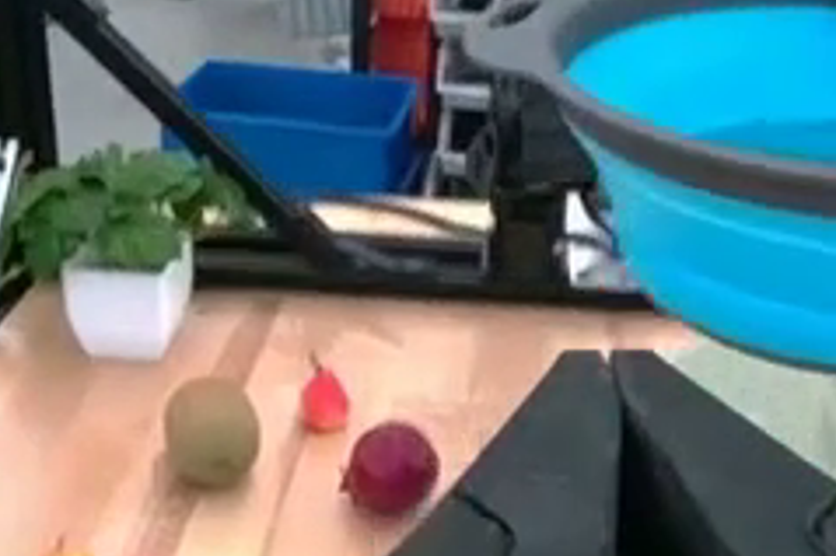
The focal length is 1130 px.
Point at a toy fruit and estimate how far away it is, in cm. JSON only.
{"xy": [390, 480], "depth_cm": 59.2}
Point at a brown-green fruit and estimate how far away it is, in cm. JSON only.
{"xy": [211, 410], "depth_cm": 61.4}
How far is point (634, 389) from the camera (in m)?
0.09
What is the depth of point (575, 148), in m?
0.80
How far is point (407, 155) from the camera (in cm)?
265.3
